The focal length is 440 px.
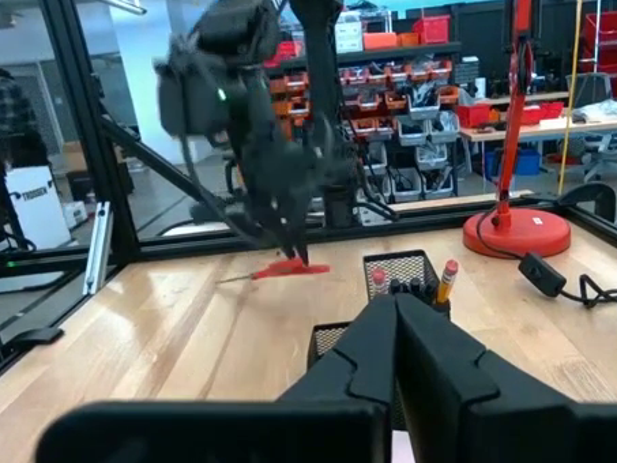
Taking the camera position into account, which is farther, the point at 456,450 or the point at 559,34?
the point at 559,34

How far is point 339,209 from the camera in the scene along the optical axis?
0.715m

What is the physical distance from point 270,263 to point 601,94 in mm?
3408

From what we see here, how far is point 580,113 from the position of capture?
7.262 ft

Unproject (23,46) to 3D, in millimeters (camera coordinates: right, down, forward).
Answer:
(-2721, -1772, 4482)

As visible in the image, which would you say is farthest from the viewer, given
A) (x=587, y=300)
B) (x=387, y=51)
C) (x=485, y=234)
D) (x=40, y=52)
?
(x=40, y=52)

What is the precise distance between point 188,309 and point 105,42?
5.279 metres

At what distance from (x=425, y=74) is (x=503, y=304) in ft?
6.008

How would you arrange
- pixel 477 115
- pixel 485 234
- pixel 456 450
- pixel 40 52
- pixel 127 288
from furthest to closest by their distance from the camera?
pixel 40 52 → pixel 477 115 → pixel 127 288 → pixel 485 234 → pixel 456 450

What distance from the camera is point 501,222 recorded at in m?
0.594

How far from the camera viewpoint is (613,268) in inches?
19.57

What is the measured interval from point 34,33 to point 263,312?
5.101m

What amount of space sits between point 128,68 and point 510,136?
209.48 inches

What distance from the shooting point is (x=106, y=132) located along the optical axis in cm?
68.3

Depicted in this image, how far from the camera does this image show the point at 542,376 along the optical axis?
345 millimetres

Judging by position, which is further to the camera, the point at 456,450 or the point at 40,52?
the point at 40,52

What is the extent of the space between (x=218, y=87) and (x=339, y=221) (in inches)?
14.34

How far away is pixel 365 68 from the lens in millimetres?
2140

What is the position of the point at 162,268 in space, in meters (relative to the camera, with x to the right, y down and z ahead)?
(-0.225, 0.059, 0.708)

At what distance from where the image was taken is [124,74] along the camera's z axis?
5.057 meters

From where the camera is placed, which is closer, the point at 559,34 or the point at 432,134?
the point at 432,134

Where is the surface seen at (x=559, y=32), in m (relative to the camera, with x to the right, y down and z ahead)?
(2.267, -1.809, 3.790)

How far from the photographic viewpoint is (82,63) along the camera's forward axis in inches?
25.85
